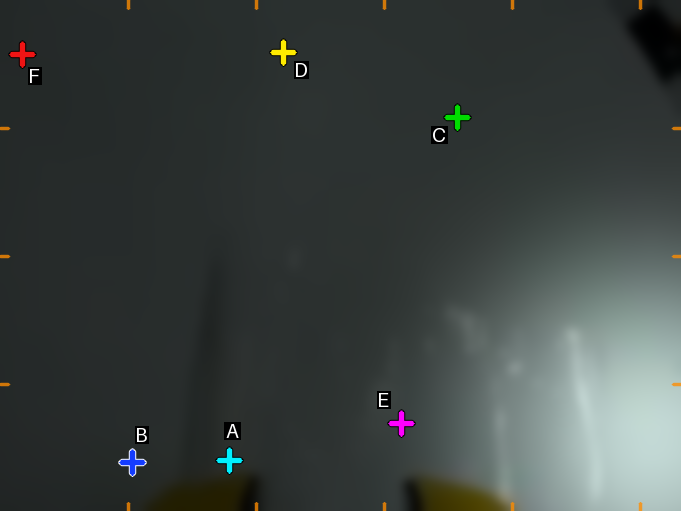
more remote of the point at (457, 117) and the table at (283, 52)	the point at (457, 117)
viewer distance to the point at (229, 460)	14 centimetres
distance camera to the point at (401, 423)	17 centimetres
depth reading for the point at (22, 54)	15 centimetres
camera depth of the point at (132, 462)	12 centimetres
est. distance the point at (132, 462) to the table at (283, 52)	21 centimetres
